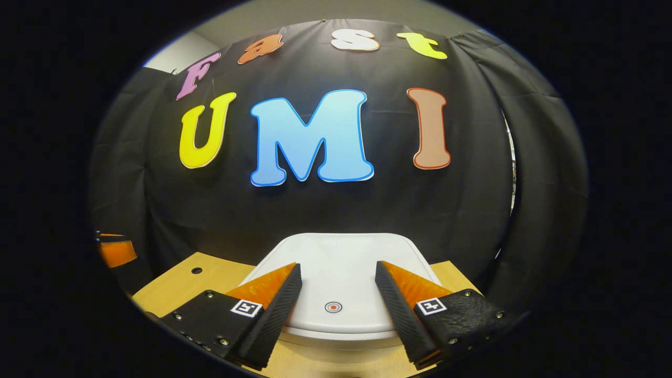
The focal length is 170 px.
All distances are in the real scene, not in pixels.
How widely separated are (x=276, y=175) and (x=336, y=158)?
17.0 cm

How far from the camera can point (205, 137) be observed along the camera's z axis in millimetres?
411

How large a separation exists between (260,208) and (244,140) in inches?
9.37

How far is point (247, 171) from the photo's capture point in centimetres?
44.1

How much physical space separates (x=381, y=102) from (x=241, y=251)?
0.710m

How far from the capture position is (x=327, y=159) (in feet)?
1.371

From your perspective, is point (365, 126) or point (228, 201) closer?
point (365, 126)

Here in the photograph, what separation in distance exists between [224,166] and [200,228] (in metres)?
0.318

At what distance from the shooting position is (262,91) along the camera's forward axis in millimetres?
397

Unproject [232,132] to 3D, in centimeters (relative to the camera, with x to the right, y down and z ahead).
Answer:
(-32.8, -21.8, 41.9)

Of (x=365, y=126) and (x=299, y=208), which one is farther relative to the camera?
(x=299, y=208)

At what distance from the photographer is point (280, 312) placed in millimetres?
74

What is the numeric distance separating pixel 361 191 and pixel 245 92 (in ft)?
1.733

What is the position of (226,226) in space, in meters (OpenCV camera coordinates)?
(-0.384, 0.126, 0.482)

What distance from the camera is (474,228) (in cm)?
44.7

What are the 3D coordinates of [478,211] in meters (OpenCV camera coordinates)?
(0.492, 0.070, 0.436)

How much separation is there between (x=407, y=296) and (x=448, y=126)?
55.5 centimetres

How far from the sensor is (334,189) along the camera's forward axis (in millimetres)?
444

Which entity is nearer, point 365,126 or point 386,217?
point 365,126

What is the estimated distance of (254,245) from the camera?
491 millimetres

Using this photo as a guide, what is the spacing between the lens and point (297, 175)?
1.412ft
